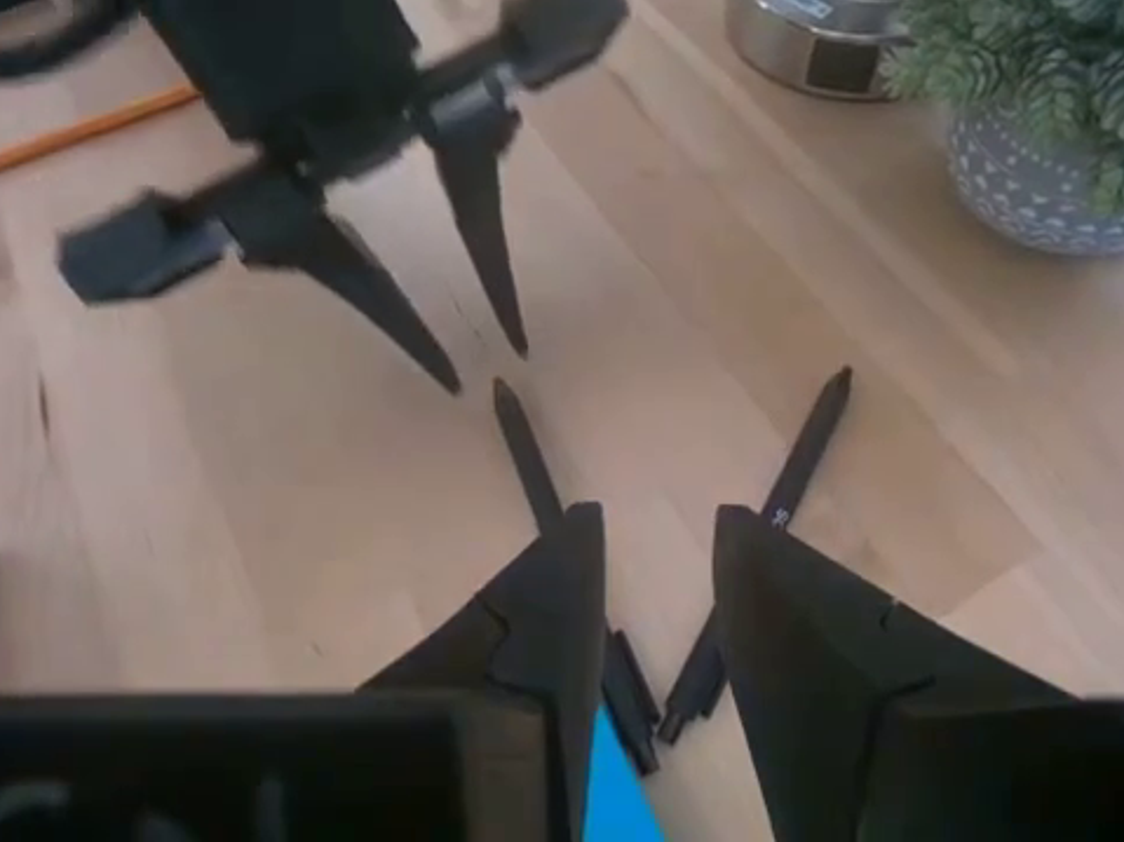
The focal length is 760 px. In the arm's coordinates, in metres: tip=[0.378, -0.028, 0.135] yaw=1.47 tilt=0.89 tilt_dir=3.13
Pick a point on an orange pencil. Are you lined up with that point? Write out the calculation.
Orange pencil: at (52, 141)
Going straight down, the gripper lands at: (684, 714)
Gap right in the image ≈ -0.310 m
Gap up in the image ≈ 0.280 m
Image right, in the arm's axes = (cos(yaw), sin(yaw)) = (cos(1.47), sin(1.47)) = (0.101, 0.995)
Image up, in the arm's axes = (-sin(yaw), cos(yaw)) = (-0.995, 0.101)
Move = gap right × image right + gap up × image up = -0.310 × (0.101, 0.995) + 0.280 × (-0.995, 0.101) = (-0.310, -0.280) m
Target = tip + move = (0.378, -0.028) + (-0.310, -0.280) = (0.068, -0.308) m
Length of the move = √((-0.310)² + (-0.280)²) = 0.418 m
Lined up (within 0.02 m)? 0.418 ≥ 0.02, so no
